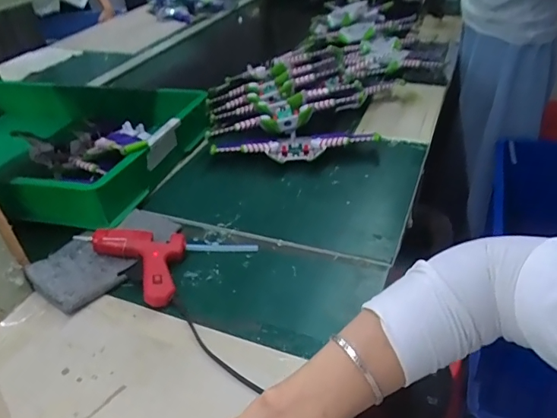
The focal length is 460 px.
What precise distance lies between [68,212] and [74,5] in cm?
185.2

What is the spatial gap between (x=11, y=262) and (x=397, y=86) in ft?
2.561

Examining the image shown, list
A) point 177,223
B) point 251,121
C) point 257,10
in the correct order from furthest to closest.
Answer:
point 257,10
point 251,121
point 177,223

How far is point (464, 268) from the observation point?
35.2cm

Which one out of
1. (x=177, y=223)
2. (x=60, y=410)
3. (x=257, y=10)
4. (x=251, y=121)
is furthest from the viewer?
(x=257, y=10)

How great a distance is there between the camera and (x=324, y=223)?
2.167 ft

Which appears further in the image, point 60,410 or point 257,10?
point 257,10

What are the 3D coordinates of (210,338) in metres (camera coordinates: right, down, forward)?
(-0.075, 0.142, 0.498)

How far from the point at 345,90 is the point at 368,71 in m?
0.226

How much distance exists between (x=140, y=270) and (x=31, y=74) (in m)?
1.018

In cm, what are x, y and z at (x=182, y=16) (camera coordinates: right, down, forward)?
(-35.0, -70.3, 166.4)

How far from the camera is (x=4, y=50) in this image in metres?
1.392

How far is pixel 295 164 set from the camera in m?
0.768

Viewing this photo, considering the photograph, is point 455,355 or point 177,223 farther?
point 177,223

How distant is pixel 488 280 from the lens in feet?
1.110

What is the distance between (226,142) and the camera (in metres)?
0.832

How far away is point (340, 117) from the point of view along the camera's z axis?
93.4 cm

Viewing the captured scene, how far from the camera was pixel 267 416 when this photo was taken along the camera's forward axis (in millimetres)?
317

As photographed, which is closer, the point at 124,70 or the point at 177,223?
the point at 177,223

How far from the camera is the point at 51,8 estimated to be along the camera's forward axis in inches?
81.66

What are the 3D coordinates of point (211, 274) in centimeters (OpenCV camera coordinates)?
(-8.6, 8.4, 58.5)

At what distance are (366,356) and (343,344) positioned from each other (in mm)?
18

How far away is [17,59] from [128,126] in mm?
849
